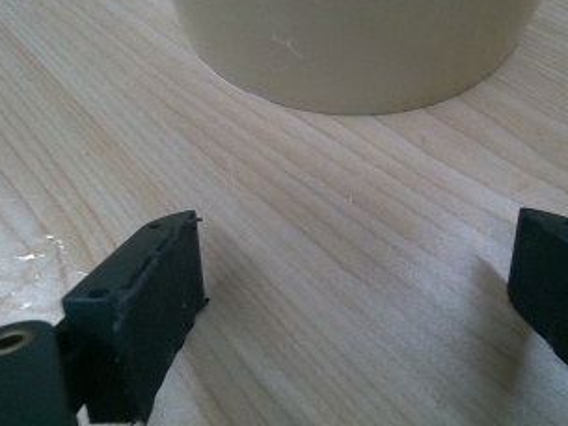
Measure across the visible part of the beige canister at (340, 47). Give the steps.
Actual size ~ 10.7 cm
Opposite edges: (194, 47), (514, 47)
Size in pixels = 514 - 194 = 320 px
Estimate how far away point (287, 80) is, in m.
0.12
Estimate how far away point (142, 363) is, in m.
0.06
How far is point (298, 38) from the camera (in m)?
0.10
